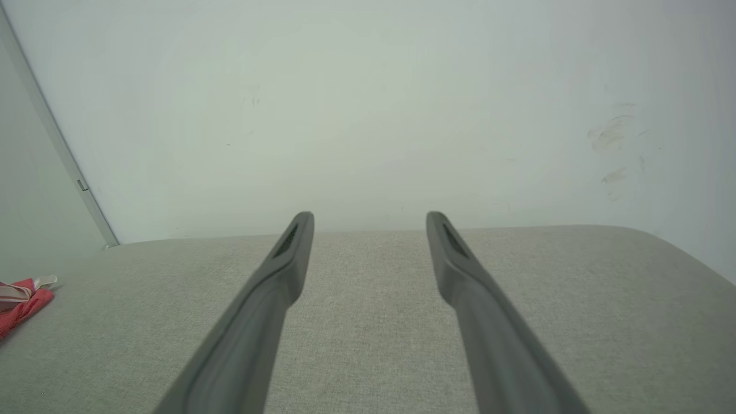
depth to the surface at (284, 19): 558 mm.
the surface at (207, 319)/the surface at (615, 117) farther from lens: The surface at (615, 117).
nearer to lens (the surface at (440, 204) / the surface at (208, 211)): The surface at (440, 204).
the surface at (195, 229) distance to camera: 822 mm.
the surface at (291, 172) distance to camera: 691 mm.
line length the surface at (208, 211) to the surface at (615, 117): 987 mm.
